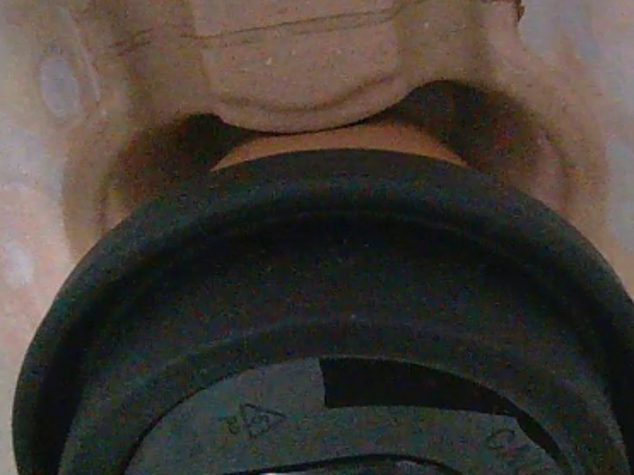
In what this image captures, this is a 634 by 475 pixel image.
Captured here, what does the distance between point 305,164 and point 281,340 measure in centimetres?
2.4

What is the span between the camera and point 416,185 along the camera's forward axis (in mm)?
79

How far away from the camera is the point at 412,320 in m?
0.070

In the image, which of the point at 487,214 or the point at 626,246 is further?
the point at 626,246

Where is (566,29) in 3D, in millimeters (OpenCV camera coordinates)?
(58, -49, 153)

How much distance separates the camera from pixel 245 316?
7.3 centimetres

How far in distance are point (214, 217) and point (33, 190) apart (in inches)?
4.64

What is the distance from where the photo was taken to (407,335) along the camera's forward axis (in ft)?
0.228

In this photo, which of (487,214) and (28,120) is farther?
(28,120)

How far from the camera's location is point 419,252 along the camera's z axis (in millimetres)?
80

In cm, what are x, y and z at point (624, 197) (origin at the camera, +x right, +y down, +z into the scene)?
(8.2, -1.1, 17.3)

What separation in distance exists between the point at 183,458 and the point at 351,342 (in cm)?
2.5

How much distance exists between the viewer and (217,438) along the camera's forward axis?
7.6 cm

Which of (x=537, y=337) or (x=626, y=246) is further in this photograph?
(x=626, y=246)

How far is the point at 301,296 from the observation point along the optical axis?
2.89 inches

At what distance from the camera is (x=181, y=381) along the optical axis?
73mm

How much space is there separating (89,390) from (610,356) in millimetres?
68

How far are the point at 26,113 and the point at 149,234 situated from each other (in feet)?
0.348

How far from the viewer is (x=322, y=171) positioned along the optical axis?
0.267ft

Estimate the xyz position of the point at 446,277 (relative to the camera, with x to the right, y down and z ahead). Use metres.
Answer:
(0.015, 0.005, 0.077)

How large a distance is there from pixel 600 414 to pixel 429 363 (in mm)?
22
